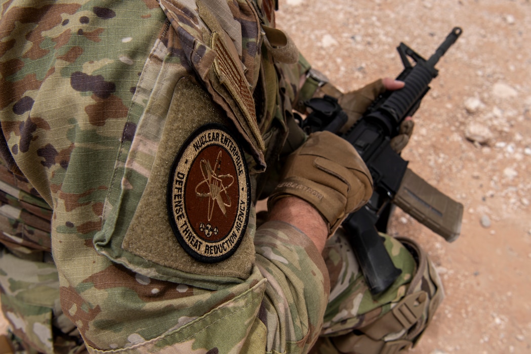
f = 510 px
**Question:** What does the tan tactical glove at (326, 177) measure across (inches)?
**Answer:** 4.2 inches

